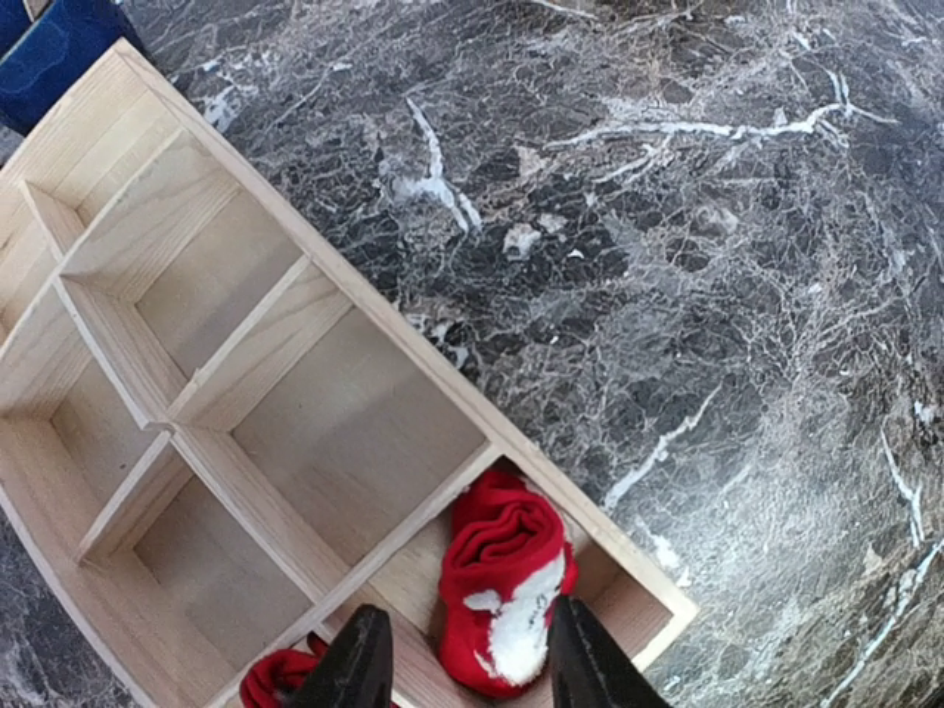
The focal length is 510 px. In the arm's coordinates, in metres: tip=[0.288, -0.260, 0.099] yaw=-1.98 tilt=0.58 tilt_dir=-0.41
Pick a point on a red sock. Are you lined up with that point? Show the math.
Red sock: pixel (509, 564)
Where the gripper would land: (470, 576)
Error right in the picture ≈ 0.010 m
Error up in the picture ≈ 0.003 m
Picture right, in the arm's axes = (cos(yaw), sin(yaw)) = (cos(-1.98), sin(-1.98)) = (-0.398, -0.917)
Picture up, in the arm's axes = (-sin(yaw), cos(yaw)) = (0.917, -0.398)
Move = error right × picture right + error up × picture up = 0.010 × (-0.398, -0.917) + 0.003 × (0.917, -0.398) = (-0.001, -0.010) m
Goal = tip + move = (0.288, -0.260) + (-0.001, -0.010) = (0.287, -0.270) m
Length of the move = √((-0.001)² + (-0.010)²) = 0.010 m
Lined up (within 0.02 m)? 0.010 < 0.02, so yes
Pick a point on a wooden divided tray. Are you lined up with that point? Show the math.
Wooden divided tray: pixel (241, 449)
Where the gripper would land: (470, 576)
Error right in the picture ≈ -0.087 m
Error up in the picture ≈ 0.032 m
Picture right, in the arm's axes = (cos(yaw), sin(yaw)) = (cos(-1.98), sin(-1.98)) = (-0.398, -0.917)
Picture up, in the arm's axes = (-sin(yaw), cos(yaw)) = (0.917, -0.398)
Move = error right × picture right + error up × picture up = -0.087 × (-0.398, -0.917) + 0.032 × (0.917, -0.398) = (0.064, 0.067) m
Goal = tip + move = (0.288, -0.260) + (0.064, 0.067) = (0.352, -0.193) m
Length of the move = √(0.064² + 0.067²) = 0.093 m
Lined up (within 0.02 m)? 0.093 ≥ 0.02, so no
